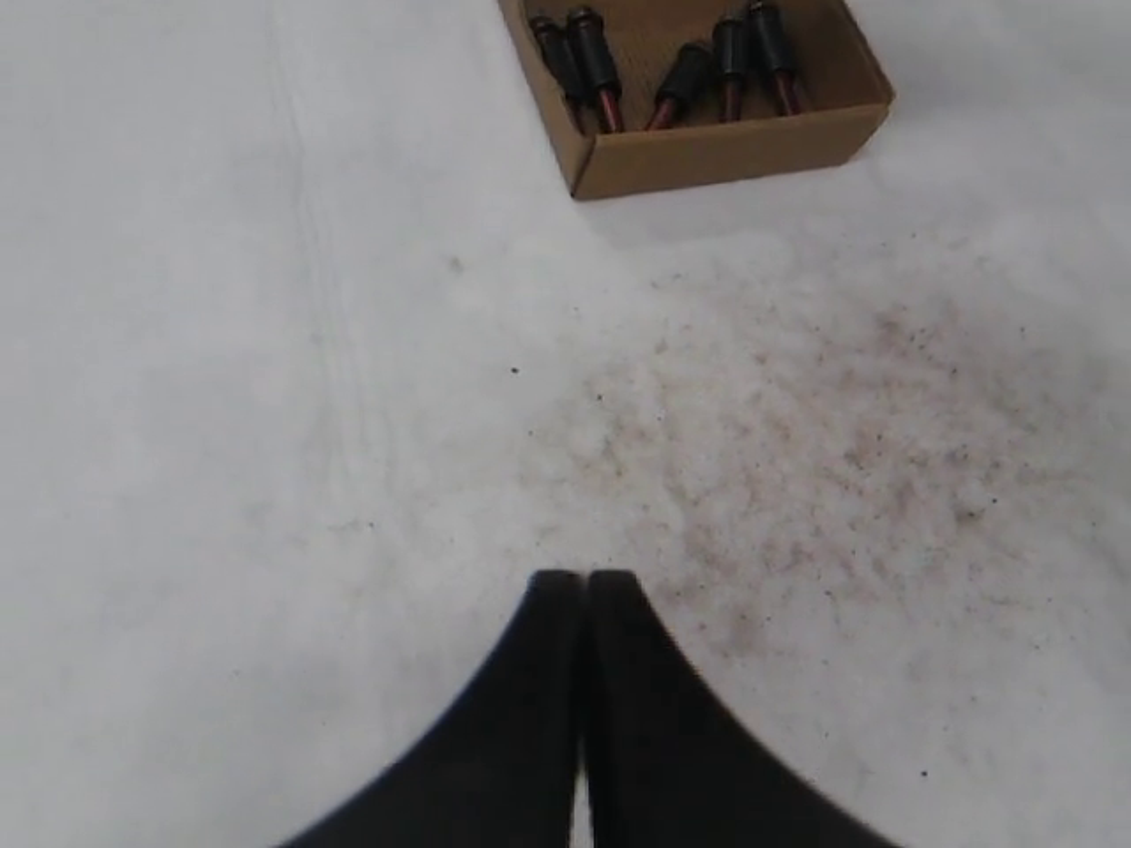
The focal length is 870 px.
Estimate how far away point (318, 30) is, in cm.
41.2
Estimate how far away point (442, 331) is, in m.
0.36
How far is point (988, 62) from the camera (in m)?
0.51
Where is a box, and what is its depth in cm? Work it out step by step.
Position in the image: (725, 158)
Edge pixels: (534, 100), (893, 100)
Span in pixels = 893 - 534 = 359 px
Physical span ≈ 17.0 cm
Depth = focal length × physical span / span in pixels = 870 × 17.0 / 359 = 41.2 cm
